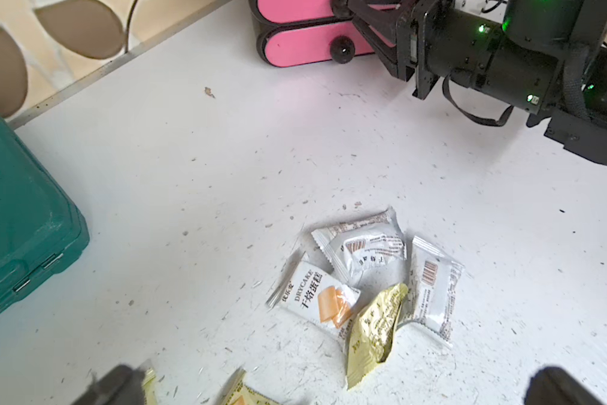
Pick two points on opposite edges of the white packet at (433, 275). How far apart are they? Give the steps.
True size ≈ 6.9 cm
Edges: (424, 327), (439, 248)
Size in pixels = √((439 − 424)² + (327 − 248)²) = 80 px
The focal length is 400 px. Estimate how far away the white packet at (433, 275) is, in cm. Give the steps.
Depth = focal length × true size ÷ size in pixels = 400 × 6.9 ÷ 80 = 34.5 cm
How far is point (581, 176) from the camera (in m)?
0.444
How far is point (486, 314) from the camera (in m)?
0.364
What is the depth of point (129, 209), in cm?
39.8
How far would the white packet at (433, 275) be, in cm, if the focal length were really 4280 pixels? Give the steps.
Depth = focal length × true size ÷ size in pixels = 4280 × 6.9 ÷ 80 = 369.1 cm
